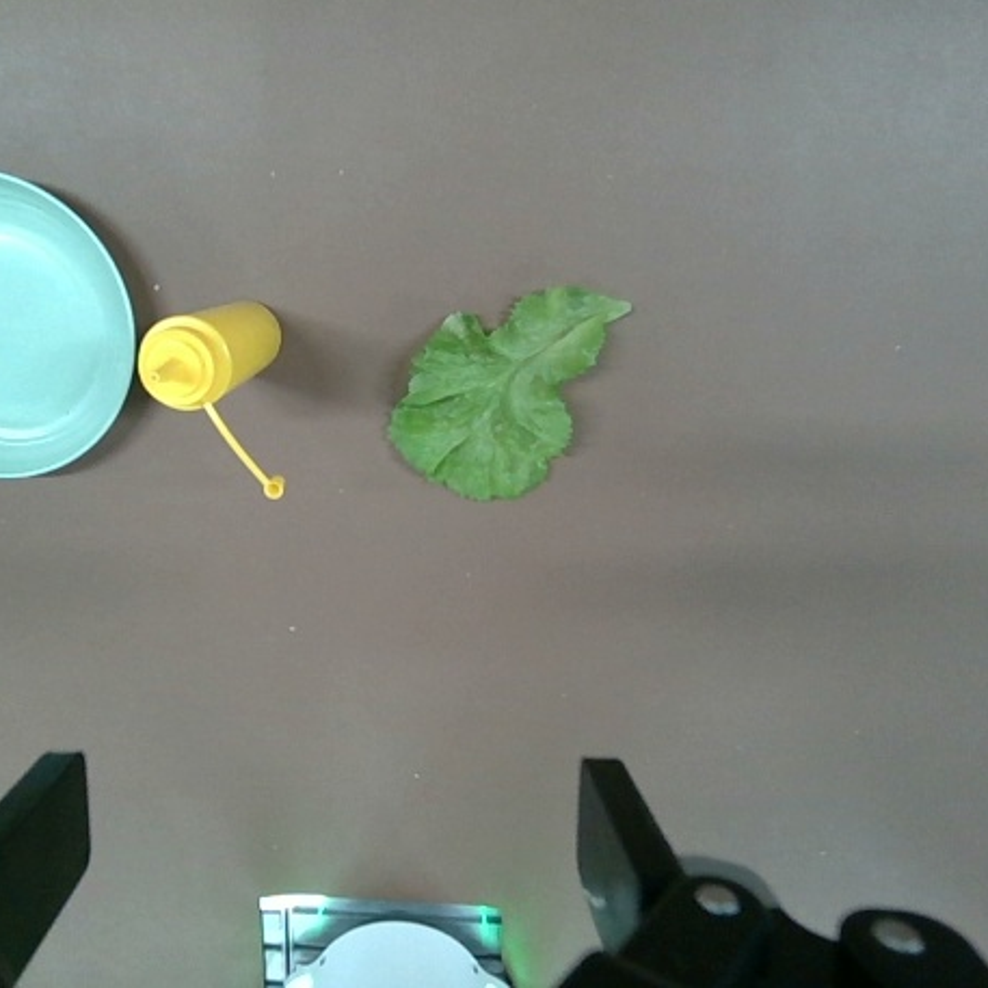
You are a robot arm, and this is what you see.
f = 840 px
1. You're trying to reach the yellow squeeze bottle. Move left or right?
left
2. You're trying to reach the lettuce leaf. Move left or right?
right
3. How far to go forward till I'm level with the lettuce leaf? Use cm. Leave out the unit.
39.2
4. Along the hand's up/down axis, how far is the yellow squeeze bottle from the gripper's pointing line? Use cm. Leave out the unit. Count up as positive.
8.8
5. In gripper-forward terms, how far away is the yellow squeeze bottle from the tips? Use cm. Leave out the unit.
25.5
